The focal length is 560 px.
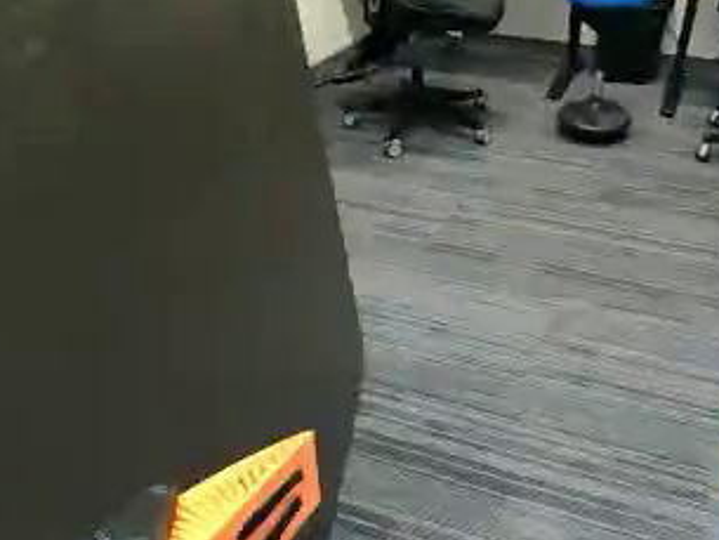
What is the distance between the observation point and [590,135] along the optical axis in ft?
7.330

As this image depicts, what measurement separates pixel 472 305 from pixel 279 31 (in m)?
0.900

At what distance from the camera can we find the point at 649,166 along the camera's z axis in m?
2.042

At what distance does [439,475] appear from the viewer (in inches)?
44.73

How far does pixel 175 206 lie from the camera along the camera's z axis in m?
0.612

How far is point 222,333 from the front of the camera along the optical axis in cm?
70.0

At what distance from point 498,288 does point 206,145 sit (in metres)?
1.085

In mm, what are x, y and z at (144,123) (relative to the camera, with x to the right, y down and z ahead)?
(-179, -126, 568)

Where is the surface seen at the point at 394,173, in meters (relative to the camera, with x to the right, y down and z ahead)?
(0.142, -0.366, 2.207)

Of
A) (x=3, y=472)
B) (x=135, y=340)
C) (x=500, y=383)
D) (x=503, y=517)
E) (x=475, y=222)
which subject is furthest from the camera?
(x=475, y=222)

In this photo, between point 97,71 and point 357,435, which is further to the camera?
point 357,435

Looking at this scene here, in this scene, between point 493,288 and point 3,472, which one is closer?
point 3,472

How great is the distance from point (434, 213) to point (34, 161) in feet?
5.176

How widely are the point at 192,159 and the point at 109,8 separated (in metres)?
0.154

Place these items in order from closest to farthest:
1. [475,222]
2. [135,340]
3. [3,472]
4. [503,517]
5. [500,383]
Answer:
[3,472]
[135,340]
[503,517]
[500,383]
[475,222]

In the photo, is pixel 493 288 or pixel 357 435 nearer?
pixel 357 435

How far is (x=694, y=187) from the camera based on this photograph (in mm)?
1882

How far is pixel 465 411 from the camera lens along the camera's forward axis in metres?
1.255

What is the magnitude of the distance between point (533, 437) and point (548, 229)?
0.837 metres

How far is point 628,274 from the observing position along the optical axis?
1544mm

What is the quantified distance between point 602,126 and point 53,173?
7.121 ft

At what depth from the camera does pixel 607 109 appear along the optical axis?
2.288 m

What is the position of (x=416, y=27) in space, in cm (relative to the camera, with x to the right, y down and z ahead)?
(21.4, -87.2, 211.5)
